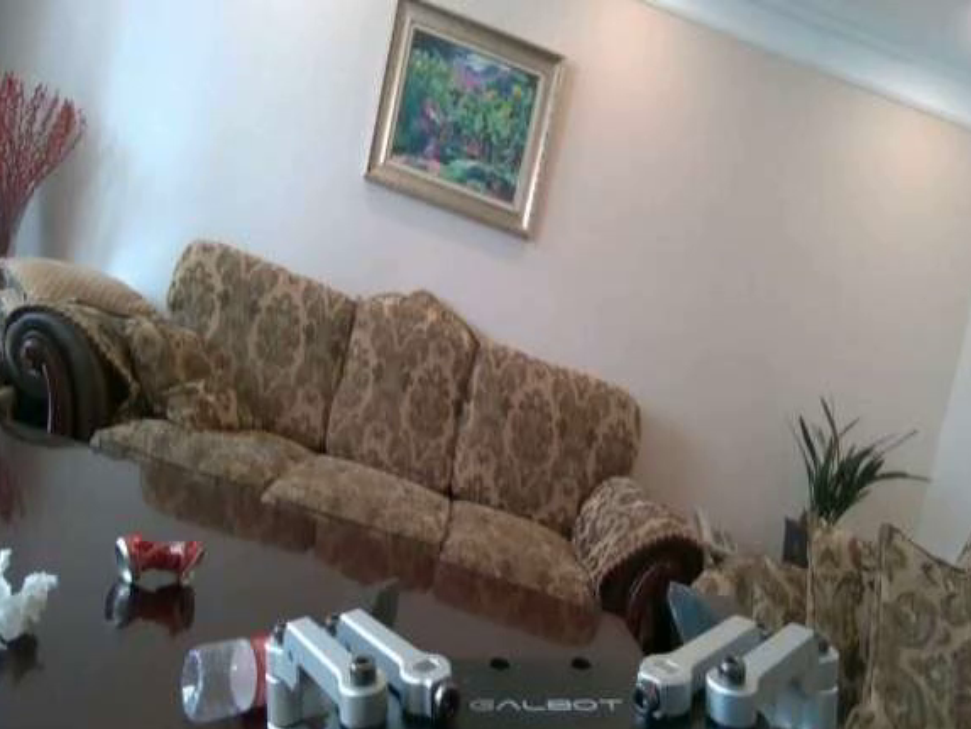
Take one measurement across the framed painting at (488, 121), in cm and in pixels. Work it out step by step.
Actual size ≈ 78.6 cm
Edge pixels: (381, 101), (549, 133)
Size in pixels = √((549 − 381)² + (133 − 101)²) = 171 px
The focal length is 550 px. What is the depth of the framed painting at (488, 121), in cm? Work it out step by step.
Depth = focal length × actual size ÷ size in pixels = 550 × 78.6 ÷ 171 = 252.8 cm
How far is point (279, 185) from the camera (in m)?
2.55
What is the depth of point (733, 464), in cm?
270.3
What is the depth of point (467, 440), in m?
2.31
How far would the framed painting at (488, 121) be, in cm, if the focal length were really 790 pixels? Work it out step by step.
Depth = focal length × actual size ÷ size in pixels = 790 × 78.6 ÷ 171 = 363.1 cm
